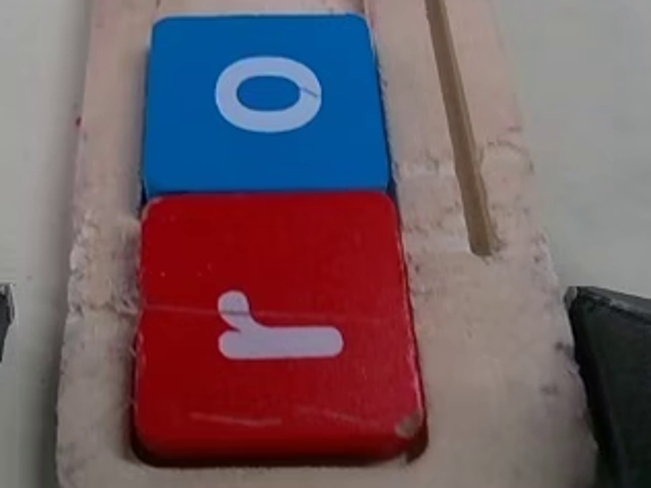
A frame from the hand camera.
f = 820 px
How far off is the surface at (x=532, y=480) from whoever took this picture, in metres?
approx. 0.088 m
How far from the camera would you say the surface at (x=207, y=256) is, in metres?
approx. 0.092 m
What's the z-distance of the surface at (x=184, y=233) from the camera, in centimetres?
approx. 9.3 cm
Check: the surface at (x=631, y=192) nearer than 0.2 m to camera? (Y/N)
Y
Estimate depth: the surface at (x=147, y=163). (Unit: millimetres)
approx. 98 mm
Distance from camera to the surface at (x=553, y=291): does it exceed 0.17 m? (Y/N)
N
